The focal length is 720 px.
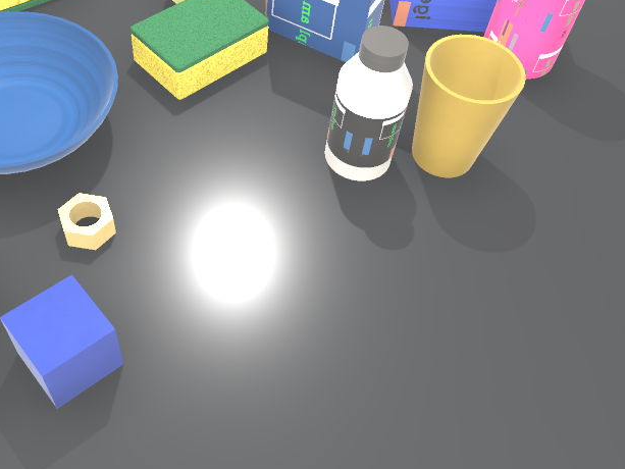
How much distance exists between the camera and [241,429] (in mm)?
416

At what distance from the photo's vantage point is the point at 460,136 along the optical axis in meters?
0.499

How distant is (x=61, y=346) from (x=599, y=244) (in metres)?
0.372

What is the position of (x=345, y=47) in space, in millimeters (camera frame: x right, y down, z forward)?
(27, -154, 595)

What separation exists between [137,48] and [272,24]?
120 mm

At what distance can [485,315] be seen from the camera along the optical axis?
0.478 m

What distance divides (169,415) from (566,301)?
27.2 centimetres

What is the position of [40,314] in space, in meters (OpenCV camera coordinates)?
(-0.151, 0.044, 0.394)

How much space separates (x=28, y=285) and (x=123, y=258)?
0.203ft

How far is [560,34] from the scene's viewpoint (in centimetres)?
57.6

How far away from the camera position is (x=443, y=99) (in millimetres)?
478

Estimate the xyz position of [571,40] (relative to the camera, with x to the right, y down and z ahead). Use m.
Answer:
(0.233, -0.175, 0.656)

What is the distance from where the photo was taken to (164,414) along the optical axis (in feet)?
1.364

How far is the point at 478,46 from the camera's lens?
51.0 centimetres

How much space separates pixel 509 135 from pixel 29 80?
37.9 cm

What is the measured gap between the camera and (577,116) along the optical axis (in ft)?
1.964

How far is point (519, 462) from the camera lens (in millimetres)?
423
